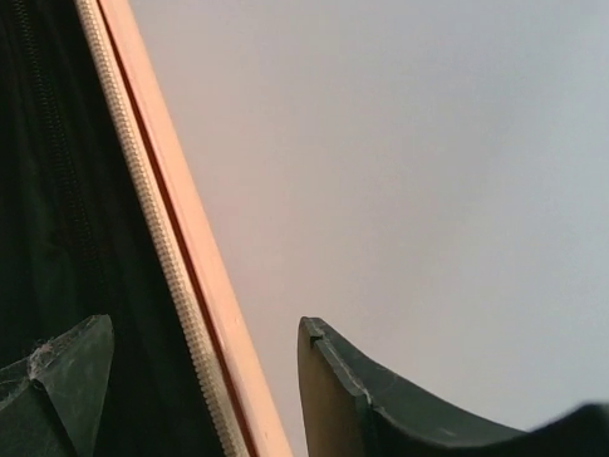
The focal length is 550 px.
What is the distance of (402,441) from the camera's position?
0.063 metres

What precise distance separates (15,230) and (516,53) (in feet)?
0.752

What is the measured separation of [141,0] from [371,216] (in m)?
0.166

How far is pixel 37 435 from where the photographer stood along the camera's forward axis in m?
0.081

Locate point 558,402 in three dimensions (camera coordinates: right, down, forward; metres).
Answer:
(0.106, 0.073, 0.240)

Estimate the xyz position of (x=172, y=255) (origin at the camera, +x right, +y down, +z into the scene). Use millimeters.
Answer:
(-38, 8, 154)

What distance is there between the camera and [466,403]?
0.242 meters

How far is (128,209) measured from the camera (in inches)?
6.83

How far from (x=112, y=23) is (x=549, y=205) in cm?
19.2

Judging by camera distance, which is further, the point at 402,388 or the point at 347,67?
the point at 347,67

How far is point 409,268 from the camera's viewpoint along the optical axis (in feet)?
0.829

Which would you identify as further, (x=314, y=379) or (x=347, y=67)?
(x=347, y=67)

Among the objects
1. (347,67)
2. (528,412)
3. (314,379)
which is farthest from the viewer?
(347,67)

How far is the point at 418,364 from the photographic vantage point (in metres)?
0.246

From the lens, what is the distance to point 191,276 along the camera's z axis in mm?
157

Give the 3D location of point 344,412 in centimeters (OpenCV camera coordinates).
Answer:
(0.6, 3.0, 8.8)

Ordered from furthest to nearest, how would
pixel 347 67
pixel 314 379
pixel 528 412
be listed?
1. pixel 347 67
2. pixel 528 412
3. pixel 314 379

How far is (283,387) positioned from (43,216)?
0.131m

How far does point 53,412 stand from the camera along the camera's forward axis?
0.089 metres

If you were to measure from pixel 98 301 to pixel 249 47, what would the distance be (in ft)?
0.509

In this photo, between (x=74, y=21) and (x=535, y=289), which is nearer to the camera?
(x=74, y=21)

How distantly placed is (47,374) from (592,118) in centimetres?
24.3

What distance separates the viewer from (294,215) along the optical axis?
0.864ft
